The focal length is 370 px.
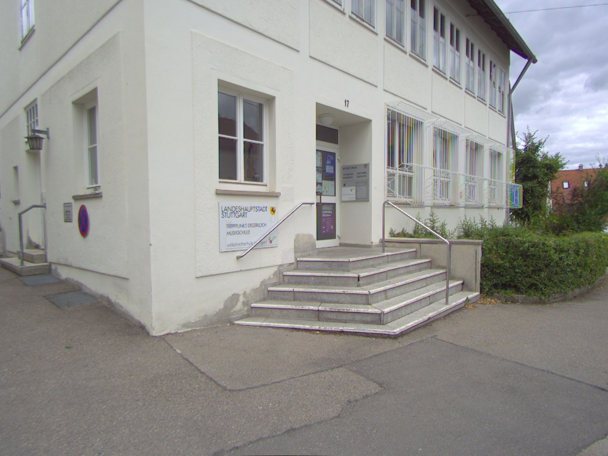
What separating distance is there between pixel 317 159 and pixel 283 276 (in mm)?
3108

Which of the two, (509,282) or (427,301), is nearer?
(427,301)

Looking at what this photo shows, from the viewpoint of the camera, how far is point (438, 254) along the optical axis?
24.6 feet

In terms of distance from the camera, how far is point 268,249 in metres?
5.72

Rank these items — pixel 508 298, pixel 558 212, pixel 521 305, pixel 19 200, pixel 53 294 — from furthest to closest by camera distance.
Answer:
pixel 558 212 > pixel 19 200 > pixel 508 298 > pixel 521 305 > pixel 53 294

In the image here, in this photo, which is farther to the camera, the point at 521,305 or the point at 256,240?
the point at 521,305

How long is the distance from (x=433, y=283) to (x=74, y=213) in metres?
6.15

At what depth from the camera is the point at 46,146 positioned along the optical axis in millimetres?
6461

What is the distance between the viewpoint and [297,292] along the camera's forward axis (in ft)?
18.2

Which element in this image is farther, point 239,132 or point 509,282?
point 509,282

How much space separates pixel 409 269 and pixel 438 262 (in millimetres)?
896

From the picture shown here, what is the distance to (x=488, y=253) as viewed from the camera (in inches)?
293

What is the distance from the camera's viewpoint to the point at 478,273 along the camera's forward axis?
7.45 meters

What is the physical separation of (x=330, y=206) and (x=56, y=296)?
539 cm

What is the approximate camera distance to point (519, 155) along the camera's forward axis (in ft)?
65.2

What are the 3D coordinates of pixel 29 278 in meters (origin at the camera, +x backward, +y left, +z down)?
(-6.34, 4.79, 0.85)

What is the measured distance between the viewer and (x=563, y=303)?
7276mm

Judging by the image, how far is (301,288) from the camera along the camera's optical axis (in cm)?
553

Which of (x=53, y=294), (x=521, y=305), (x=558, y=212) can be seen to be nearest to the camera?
(x=53, y=294)

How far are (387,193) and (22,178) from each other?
814 cm

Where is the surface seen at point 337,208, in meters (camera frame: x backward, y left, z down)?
(-8.38, -0.74, -0.42)

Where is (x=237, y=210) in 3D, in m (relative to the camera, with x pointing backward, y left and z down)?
(-5.23, 0.94, -0.24)

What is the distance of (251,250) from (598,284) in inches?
417
